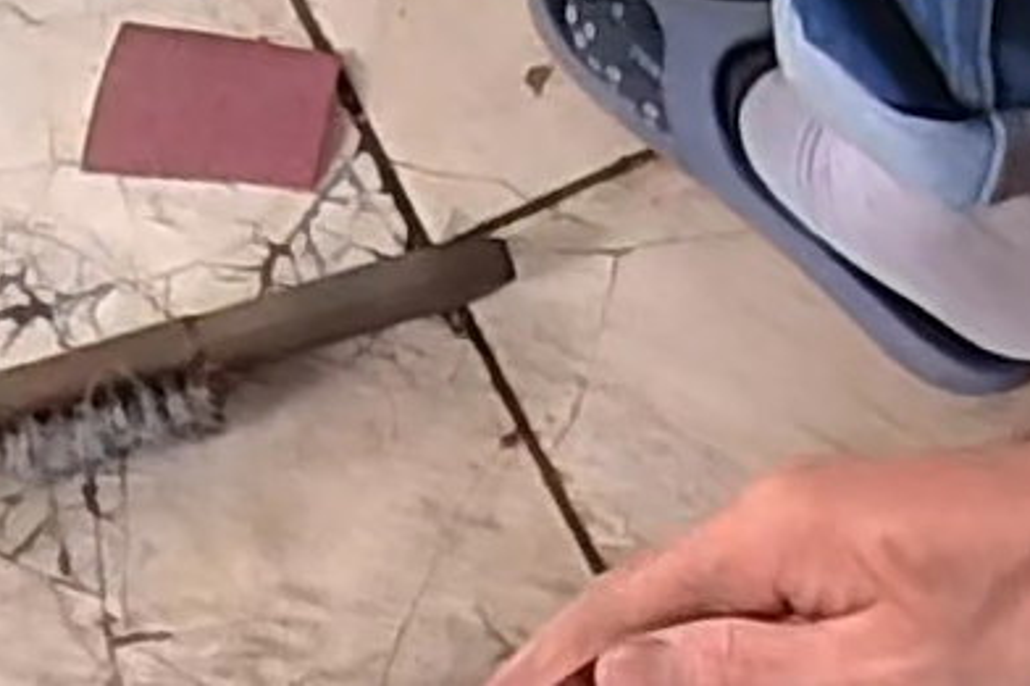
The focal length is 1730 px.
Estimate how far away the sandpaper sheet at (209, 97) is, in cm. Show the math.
Endpoints: (90, 110), (337, 140)
Physical size: about 10.7 cm
Size in the image = sqrt((337 - 90)^2 + (140 - 110)^2) = 249 px
Distance = focal length * physical size / size in the image = 1730 * 10.7 / 249 = 74.3 cm
